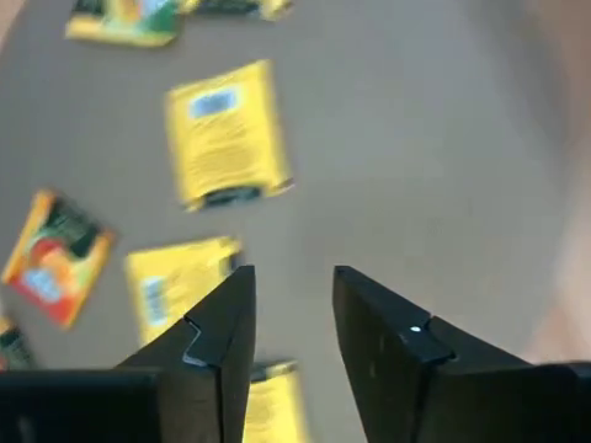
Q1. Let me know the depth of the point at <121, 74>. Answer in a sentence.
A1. Looking through the camera, the point at <121, 74> is about 0.246 m away.

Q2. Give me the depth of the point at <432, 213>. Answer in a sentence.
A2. Along the camera's viewing axis, the point at <432, 213> is 0.215 m out.

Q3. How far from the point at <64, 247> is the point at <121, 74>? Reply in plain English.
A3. Straight-line distance, the point at <121, 74> to the point at <64, 247>: 0.122 m.

